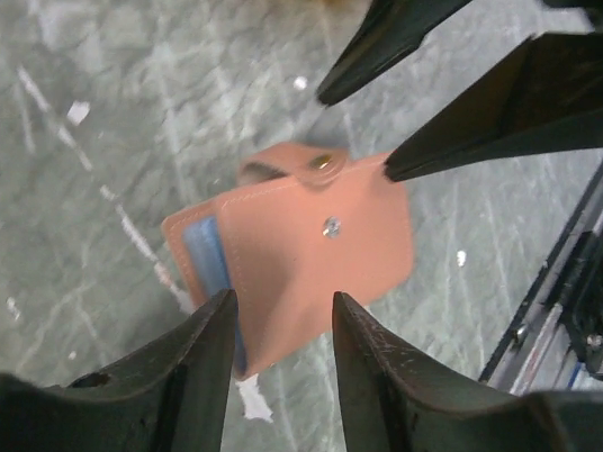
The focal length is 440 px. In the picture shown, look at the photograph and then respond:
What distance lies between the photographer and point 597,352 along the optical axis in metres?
0.397

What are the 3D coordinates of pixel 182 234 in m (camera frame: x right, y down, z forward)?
(-0.047, 0.003, 0.175)

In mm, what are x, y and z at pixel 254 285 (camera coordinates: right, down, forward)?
(-18, 22, 164)

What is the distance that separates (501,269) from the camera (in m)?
0.330

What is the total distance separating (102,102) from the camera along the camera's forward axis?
0.169m

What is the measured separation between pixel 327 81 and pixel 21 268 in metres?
0.124

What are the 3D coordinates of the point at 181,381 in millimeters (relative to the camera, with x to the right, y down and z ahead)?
(-22, 28, 77)

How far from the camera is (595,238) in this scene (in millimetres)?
435

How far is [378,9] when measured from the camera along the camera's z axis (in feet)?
0.469

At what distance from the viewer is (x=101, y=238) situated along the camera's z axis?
162 millimetres

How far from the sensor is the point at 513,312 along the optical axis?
1.098 feet

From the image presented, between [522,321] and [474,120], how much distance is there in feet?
0.842

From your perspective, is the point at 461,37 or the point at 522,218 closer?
the point at 461,37

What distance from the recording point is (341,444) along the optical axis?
21.9cm

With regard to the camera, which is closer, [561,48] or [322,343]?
[561,48]

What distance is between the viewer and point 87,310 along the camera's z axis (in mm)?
156

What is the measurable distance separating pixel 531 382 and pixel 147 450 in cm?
35.3

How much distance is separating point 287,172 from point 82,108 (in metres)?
0.081

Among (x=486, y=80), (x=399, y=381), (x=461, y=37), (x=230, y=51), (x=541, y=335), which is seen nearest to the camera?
(x=399, y=381)

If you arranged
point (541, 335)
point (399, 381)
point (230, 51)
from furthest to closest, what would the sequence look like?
1. point (541, 335)
2. point (230, 51)
3. point (399, 381)

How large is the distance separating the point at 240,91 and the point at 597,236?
40.4 cm

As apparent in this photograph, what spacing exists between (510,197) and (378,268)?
0.194 meters

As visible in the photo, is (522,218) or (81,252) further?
(522,218)
